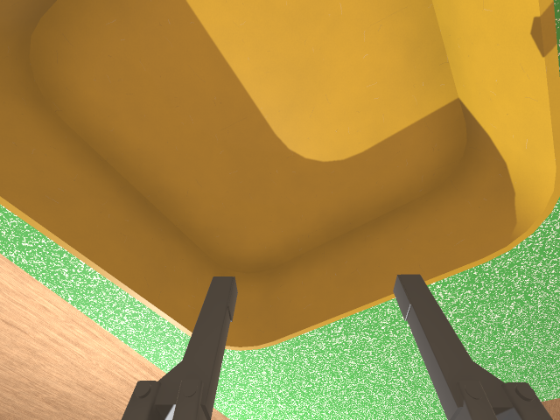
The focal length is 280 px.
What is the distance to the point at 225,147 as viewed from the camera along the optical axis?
9.22 inches

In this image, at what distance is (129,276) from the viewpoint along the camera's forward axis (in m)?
0.20

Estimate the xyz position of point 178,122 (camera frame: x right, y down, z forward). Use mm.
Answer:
(-80, -69, 222)

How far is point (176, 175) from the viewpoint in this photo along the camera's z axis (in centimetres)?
24.7

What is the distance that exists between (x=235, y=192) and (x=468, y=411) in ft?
0.70

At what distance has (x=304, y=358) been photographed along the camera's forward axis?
16.53 inches

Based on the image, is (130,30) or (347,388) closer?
(130,30)

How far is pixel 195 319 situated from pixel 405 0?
11.14 inches

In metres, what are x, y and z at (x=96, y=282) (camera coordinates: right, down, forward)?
(-0.211, 0.083, 0.323)

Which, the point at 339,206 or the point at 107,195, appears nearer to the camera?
the point at 107,195

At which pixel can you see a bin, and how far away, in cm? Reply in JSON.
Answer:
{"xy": [279, 145], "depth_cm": 23.4}

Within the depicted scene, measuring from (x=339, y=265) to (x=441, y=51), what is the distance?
185mm

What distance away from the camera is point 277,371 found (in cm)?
43.9

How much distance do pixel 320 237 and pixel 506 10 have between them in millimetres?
209

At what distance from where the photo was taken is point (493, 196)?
206mm

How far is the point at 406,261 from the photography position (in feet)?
0.73

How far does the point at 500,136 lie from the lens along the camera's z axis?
189 millimetres

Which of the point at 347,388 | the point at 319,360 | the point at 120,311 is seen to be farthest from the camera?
the point at 347,388
